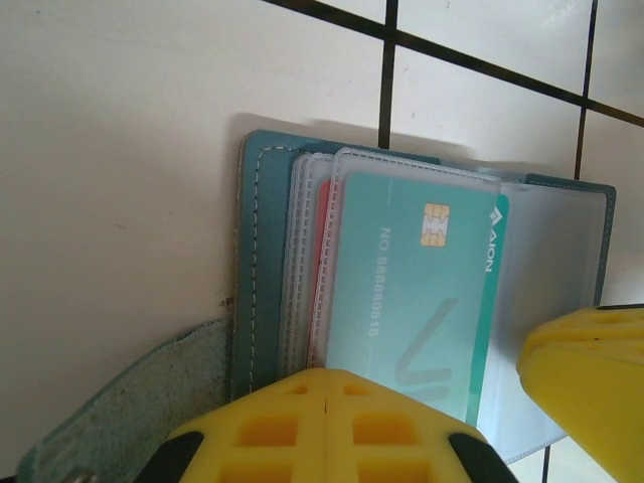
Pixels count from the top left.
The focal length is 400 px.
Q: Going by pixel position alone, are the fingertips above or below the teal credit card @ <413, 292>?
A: Below.
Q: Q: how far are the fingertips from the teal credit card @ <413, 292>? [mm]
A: Around 32 millimeters.
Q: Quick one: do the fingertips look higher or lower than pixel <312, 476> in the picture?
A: Higher.
